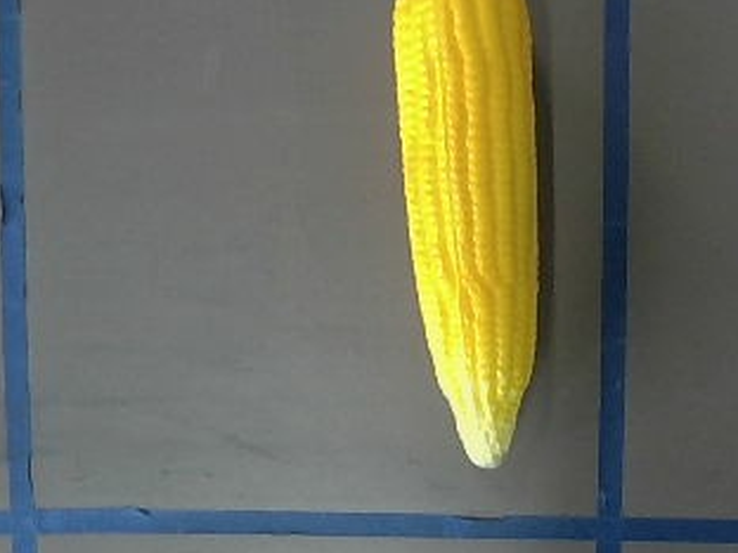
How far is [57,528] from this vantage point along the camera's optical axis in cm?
45.4

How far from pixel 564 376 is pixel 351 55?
152 millimetres

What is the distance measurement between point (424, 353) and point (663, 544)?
123 millimetres

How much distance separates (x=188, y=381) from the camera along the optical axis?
447mm

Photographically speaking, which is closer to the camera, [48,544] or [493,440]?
[493,440]

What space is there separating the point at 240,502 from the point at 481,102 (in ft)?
0.615

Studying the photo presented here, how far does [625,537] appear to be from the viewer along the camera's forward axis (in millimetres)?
427

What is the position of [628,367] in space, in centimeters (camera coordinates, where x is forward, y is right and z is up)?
(42.6, 10.3, -3.6)

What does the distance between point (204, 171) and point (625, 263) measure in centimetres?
17.1

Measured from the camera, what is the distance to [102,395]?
17.75 inches

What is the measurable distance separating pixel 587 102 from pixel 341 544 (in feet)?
0.662

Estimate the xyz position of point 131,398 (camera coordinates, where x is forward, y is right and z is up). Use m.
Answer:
(0.449, -0.096, -0.050)

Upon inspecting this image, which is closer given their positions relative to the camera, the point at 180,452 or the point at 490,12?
the point at 490,12

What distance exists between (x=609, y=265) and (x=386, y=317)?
91 millimetres

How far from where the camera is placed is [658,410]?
1.395 feet

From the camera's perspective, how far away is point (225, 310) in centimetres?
44.5

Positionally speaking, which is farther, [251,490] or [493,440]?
[251,490]

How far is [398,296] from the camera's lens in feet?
1.434

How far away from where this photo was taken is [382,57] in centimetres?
43.6

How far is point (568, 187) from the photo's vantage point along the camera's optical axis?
428 millimetres

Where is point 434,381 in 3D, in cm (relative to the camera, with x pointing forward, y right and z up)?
(43.6, 2.6, -4.2)
